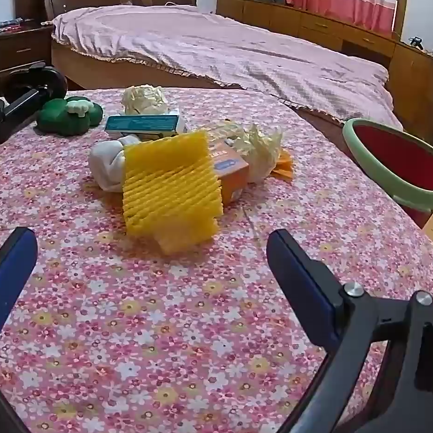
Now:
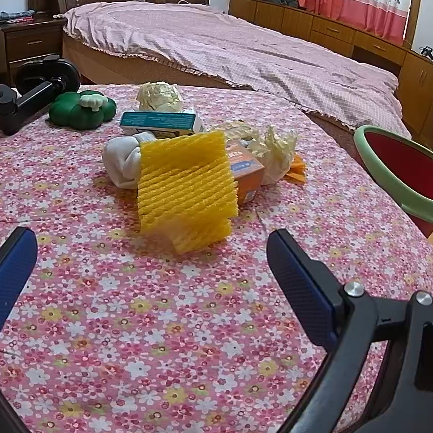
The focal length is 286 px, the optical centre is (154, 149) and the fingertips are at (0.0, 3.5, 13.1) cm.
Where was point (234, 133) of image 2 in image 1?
[220, 132]
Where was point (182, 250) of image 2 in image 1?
[169, 251]
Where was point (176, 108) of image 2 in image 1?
[160, 110]
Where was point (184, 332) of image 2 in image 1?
[173, 332]
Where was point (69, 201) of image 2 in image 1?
[57, 207]
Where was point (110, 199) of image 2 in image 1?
[97, 203]
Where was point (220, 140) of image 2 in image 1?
[202, 140]
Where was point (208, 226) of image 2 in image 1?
[194, 225]
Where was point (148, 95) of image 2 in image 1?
[132, 98]
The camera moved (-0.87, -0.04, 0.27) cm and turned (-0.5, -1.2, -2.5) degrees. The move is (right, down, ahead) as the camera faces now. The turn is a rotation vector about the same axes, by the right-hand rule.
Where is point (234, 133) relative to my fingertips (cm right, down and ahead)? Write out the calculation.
In image 1: (220, 132)
Lens distortion: small
With the camera's turn undone = (220, 132) rotated by (0.5, 1.2, 2.5) degrees = (227, 132)
Shift in x = 227 − 234 = -7 px, too small to triangulate
Depth ≈ 34.8 cm
Right of the camera ≈ 10.1 cm
Down from the camera ≈ -2.0 cm
Offset = (right, down, depth) − fingertips = (10.1, -2.0, 34.8) − (0.0, 3.5, 13.1) = (10.1, -5.5, 21.7) cm
Would closing now pinch that exact spot? no
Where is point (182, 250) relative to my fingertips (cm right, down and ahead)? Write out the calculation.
In image 1: (169, 251)
Lens distortion: too large to triangulate
Depth ≈ 20.5 cm
Right of the camera ≈ 2.2 cm
Down from the camera ≈ 7.6 cm
Offset = (right, down, depth) − fingertips = (2.2, 7.6, 20.5) − (0.0, 3.5, 13.1) = (2.2, 4.1, 7.4) cm
Would closing now pinch that exact spot? no
